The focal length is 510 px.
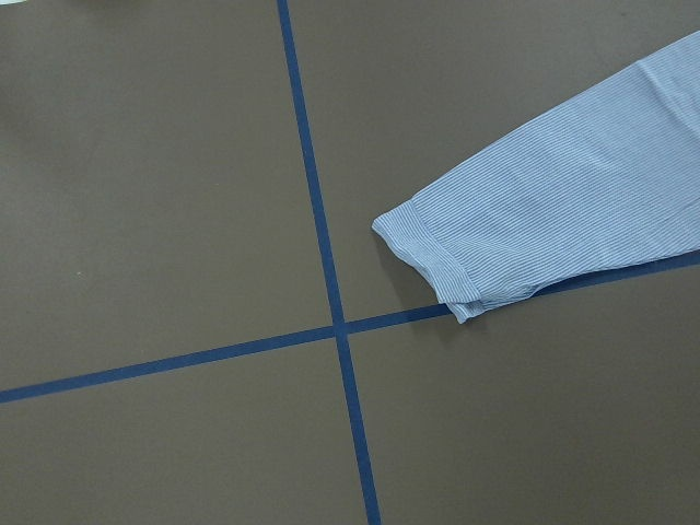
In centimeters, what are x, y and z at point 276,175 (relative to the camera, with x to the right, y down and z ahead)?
(-6.7, -8.1, 45.7)

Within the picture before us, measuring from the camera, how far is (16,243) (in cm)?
45.7

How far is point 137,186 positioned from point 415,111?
262 millimetres

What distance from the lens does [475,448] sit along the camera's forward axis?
0.39 m

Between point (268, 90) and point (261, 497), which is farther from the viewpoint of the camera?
point (268, 90)

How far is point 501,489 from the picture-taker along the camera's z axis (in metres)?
0.39

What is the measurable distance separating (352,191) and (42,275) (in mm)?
284

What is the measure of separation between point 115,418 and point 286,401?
0.462 ft

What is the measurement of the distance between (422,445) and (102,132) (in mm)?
401

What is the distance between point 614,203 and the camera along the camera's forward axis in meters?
0.43

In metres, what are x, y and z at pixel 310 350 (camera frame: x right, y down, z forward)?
(-0.033, 0.070, 0.419)

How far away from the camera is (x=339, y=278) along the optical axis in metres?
0.43

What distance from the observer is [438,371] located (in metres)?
0.41

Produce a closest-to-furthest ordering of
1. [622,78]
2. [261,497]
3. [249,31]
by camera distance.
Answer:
[261,497] < [622,78] < [249,31]

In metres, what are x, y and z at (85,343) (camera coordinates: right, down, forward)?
(-0.225, 0.067, 0.431)

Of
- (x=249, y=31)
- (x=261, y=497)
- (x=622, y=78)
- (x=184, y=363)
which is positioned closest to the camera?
(x=261, y=497)

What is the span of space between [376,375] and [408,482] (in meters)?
0.08

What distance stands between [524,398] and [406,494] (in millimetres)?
118

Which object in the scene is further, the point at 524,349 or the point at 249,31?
the point at 249,31

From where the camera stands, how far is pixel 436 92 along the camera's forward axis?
46.7cm

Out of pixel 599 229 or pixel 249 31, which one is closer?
pixel 599 229

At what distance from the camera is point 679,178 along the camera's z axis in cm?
43.3

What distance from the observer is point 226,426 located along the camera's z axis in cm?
40.8
